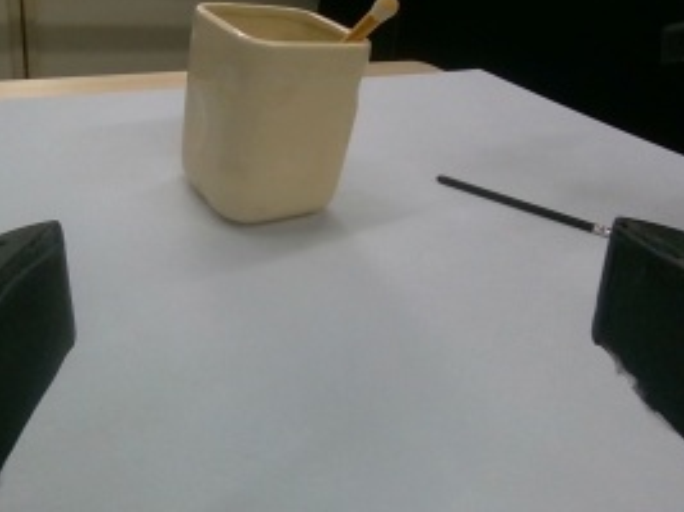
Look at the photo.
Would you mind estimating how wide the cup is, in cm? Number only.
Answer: 9.7
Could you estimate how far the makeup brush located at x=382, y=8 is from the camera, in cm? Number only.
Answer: 29.2
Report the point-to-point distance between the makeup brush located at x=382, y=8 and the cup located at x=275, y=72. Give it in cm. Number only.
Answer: 7.1
